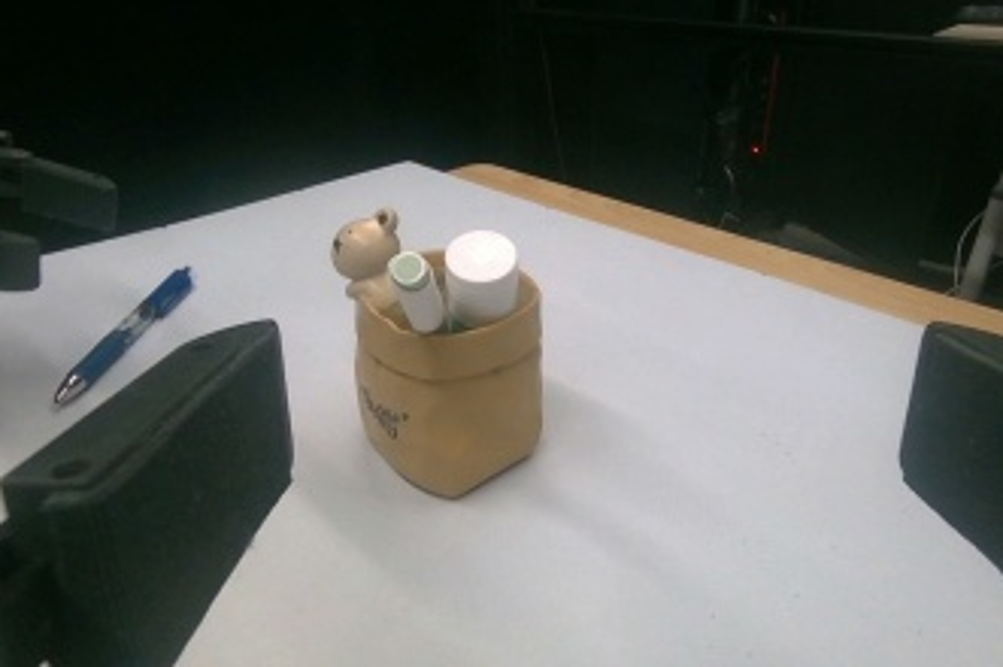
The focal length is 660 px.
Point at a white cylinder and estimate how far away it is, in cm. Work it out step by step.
Location: (480, 274)
Edge pixels: (483, 231), (483, 322)
Apparent size = 322 − 231 = 91 px
Actual size ≈ 3.2 cm
Distance from the camera = focal length × actual size ÷ apparent size = 660 × 3.2 ÷ 91 = 23.2 cm
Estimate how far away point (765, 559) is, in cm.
23.9
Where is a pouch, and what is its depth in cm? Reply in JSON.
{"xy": [449, 395], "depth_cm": 24.3}
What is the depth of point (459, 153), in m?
1.60
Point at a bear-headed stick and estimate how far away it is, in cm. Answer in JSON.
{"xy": [368, 250], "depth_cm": 25.1}
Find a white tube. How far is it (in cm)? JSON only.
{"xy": [416, 292], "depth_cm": 19.6}
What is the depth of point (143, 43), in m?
1.03
